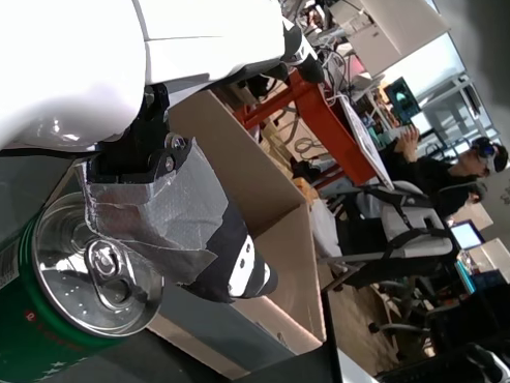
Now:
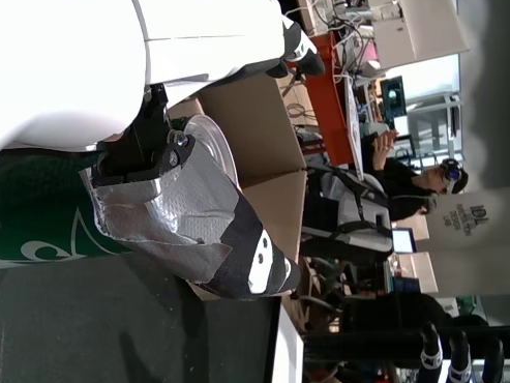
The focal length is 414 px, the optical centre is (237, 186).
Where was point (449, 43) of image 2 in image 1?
[430, 30]
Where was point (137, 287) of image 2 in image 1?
out of view
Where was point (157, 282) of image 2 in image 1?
[167, 378]
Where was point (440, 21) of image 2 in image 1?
[412, 13]
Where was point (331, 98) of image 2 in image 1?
[331, 122]
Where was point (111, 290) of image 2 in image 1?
out of view
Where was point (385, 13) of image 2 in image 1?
[356, 26]
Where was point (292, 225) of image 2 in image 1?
[306, 265]
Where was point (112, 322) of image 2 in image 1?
out of view
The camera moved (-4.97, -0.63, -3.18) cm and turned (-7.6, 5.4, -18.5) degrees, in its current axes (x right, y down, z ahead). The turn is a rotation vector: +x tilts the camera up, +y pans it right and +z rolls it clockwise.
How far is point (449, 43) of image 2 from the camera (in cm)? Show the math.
Same point in image 1: (430, 30)
Lens distortion: small
Without the rotation = (430, 30) rotated by (7.6, -5.4, 18.5) degrees = (441, 39)
Parallax in x = 441 - 449 = -8 px, too small to triangulate
Depth ≈ 161.1 cm
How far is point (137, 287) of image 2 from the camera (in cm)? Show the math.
Same point in image 1: out of view, so can't triangulate
Depth ≈ 31.1 cm
